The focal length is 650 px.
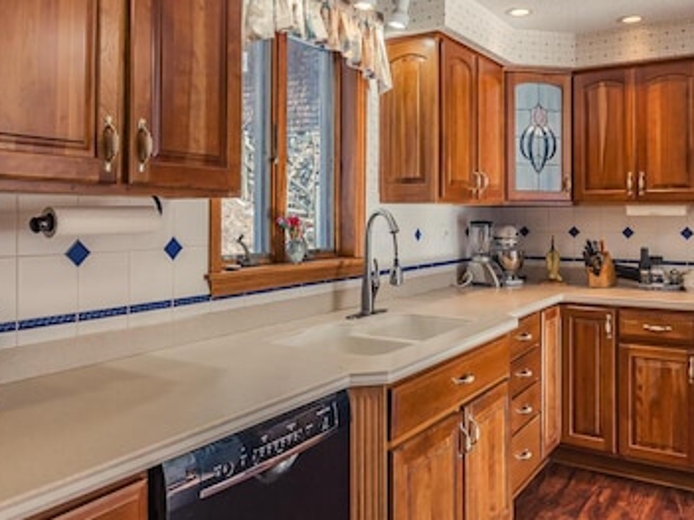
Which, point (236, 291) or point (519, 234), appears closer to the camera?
point (236, 291)

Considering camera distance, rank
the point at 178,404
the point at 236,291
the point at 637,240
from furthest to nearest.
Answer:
1. the point at 637,240
2. the point at 236,291
3. the point at 178,404

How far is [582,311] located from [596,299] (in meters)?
0.09

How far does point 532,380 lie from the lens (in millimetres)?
2923

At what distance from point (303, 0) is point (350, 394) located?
143 cm

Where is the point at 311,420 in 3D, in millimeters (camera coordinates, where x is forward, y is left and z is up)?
(1588, 80, -372)

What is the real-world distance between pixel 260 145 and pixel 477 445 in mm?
1342

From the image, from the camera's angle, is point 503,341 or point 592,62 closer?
point 503,341

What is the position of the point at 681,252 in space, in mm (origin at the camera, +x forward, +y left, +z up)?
(3504, -1847, 46)

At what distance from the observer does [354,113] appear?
2.85 m

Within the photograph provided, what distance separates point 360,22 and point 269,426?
1.76 m

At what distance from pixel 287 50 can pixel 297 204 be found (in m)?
0.63

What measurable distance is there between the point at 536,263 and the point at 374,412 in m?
2.42

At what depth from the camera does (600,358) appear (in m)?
3.15

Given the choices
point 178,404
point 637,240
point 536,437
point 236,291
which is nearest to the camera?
point 178,404

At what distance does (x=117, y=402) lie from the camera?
148cm

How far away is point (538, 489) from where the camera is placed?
3.13 m

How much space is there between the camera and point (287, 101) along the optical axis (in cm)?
262

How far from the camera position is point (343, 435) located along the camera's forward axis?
170cm

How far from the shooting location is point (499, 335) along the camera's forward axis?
240 cm

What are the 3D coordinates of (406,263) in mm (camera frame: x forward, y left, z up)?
(3182, -295, -13)

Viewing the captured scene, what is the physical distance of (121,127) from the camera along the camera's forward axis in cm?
147

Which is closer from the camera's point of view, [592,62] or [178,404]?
[178,404]
